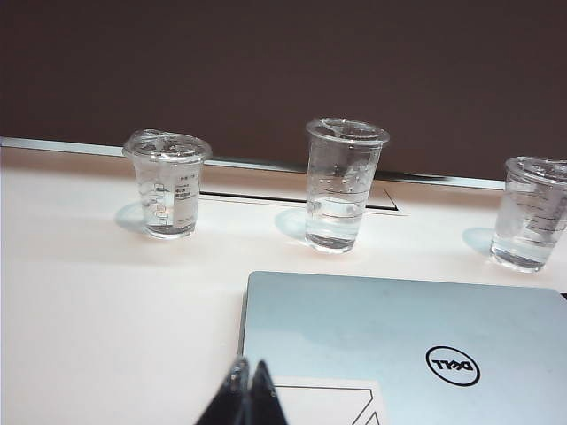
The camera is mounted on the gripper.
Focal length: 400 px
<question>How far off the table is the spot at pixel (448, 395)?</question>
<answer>Its height is 2.0cm.</answer>
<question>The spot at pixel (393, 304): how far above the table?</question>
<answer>Its height is 1.9cm.</answer>
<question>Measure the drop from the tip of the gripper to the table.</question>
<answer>The tips are 17.3cm up.</answer>
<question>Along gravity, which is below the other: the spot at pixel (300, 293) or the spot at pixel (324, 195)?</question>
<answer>The spot at pixel (300, 293) is lower.</answer>
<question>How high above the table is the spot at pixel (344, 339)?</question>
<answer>Its height is 2.0cm.</answer>
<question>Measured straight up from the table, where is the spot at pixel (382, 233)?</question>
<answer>It's 0.0cm up.</answer>
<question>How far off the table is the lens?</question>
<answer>The camera is at 24.8cm.</answer>
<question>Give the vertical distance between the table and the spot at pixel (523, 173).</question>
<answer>It's 12.0cm up.</answer>
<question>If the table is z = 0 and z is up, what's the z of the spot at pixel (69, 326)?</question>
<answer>It's 0.0cm up.</answer>
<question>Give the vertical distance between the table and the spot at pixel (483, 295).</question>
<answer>Its height is 1.9cm.</answer>
